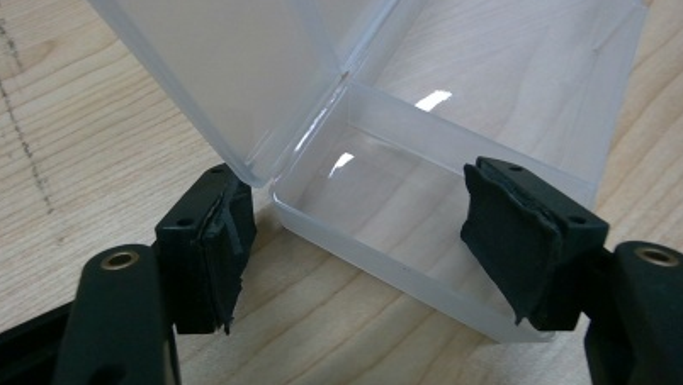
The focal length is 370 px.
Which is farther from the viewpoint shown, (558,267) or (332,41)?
(332,41)

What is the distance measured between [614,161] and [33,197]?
18.1cm

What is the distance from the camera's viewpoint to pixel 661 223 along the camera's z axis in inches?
4.39

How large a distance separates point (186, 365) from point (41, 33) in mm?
132

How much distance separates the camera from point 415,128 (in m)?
0.110

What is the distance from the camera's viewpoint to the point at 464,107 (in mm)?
127

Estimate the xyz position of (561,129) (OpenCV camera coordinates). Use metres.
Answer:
(0.074, -0.021, 0.125)

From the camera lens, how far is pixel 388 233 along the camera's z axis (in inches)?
4.20

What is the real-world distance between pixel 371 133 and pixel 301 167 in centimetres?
2.9

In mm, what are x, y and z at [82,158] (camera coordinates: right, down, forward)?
(-81, -11, 113)

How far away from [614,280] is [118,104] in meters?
0.142

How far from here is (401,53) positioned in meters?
0.136

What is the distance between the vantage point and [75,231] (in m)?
0.103

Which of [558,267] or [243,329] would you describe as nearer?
[558,267]

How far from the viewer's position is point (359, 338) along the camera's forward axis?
3.72 inches

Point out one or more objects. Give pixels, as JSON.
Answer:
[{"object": "clear plastic box", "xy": [418, 202]}]

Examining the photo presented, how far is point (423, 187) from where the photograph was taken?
114 mm
